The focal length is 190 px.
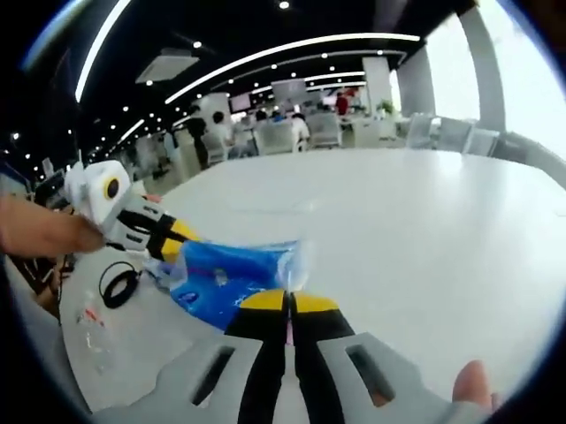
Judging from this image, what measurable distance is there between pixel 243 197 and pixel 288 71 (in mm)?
5652

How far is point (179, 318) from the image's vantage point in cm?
19.2

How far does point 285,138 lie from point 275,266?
95.89 inches

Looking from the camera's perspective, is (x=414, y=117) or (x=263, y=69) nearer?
(x=414, y=117)

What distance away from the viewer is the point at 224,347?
0.171ft

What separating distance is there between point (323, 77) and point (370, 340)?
5954 mm

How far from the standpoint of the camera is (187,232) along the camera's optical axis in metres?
0.202

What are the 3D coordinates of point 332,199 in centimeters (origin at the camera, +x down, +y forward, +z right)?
(-2.1, 42.2, 10.4)

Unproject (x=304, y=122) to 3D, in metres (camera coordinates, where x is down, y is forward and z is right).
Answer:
(-1.257, 2.529, 0.261)

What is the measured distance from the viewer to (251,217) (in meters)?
0.415

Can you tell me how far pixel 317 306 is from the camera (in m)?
0.083

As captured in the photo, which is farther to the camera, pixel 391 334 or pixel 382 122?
pixel 382 122

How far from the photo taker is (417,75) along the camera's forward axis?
9.366 feet

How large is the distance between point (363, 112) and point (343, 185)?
5373 mm

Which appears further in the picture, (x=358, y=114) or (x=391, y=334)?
(x=358, y=114)

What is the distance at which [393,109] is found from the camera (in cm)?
245.1

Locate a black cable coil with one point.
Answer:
[115, 284]

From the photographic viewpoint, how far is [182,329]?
177 mm

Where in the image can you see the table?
(398,221)
